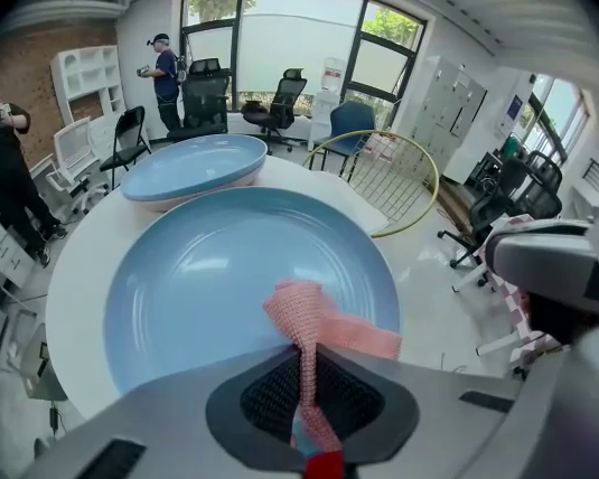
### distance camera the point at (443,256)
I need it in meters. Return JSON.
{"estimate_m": 1.208}

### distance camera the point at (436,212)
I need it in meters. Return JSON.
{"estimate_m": 1.735}

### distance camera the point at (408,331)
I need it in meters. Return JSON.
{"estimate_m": 0.762}

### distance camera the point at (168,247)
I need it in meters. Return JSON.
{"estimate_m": 0.155}

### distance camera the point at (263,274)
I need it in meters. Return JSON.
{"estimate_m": 0.148}

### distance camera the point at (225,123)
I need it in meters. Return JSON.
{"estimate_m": 1.469}

